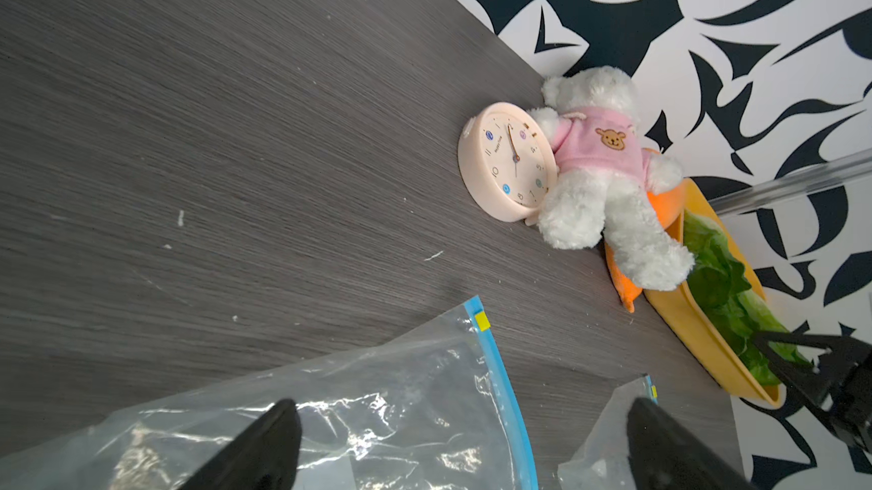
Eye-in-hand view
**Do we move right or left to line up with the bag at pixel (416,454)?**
left

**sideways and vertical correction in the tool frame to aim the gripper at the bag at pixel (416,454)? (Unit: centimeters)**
left by 3.2 cm and down by 17.5 cm

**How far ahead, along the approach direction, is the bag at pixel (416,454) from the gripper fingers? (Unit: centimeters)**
9.5 cm

